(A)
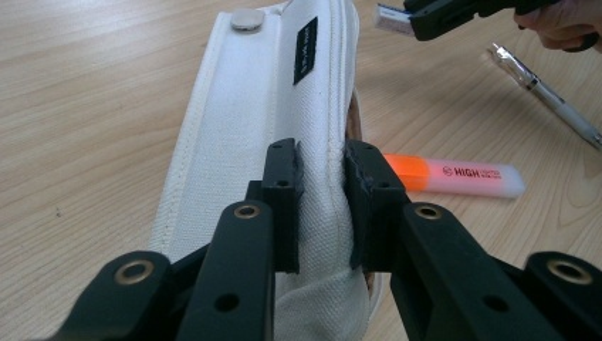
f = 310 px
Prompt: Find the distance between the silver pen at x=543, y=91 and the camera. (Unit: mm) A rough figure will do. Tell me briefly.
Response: 302 millimetres from the camera.

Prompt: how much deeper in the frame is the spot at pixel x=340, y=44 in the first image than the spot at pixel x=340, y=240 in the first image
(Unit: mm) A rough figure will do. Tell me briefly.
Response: Estimated 59 millimetres.

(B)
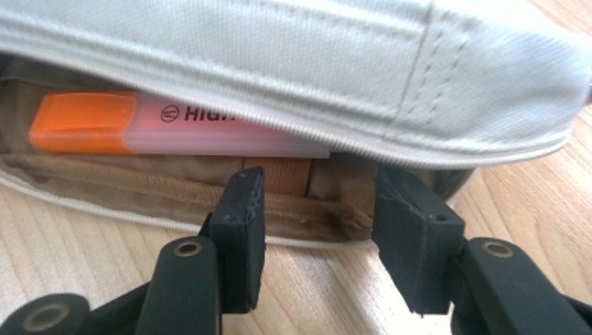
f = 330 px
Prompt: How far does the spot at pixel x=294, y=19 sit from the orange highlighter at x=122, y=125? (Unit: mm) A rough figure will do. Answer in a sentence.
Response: I get 83 millimetres.

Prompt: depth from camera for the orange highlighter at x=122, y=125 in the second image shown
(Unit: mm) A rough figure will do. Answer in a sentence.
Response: The orange highlighter at x=122, y=125 in the second image shown sits about 123 millimetres away.

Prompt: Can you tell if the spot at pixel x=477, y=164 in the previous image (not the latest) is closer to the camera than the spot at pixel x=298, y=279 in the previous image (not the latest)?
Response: no

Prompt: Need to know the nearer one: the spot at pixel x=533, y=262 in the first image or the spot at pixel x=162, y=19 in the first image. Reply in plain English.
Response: The spot at pixel x=533, y=262 in the first image, it seems.

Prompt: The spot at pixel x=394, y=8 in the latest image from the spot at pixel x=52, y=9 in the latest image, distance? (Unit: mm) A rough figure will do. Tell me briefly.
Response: Just about 84 millimetres.

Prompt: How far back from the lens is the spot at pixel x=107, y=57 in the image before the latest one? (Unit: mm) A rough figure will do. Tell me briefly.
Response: About 226 millimetres.

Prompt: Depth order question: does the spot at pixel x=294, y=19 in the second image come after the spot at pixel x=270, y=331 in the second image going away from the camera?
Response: no

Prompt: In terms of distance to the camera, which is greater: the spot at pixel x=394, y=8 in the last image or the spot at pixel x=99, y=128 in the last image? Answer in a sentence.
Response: The spot at pixel x=99, y=128 in the last image lies farther out.

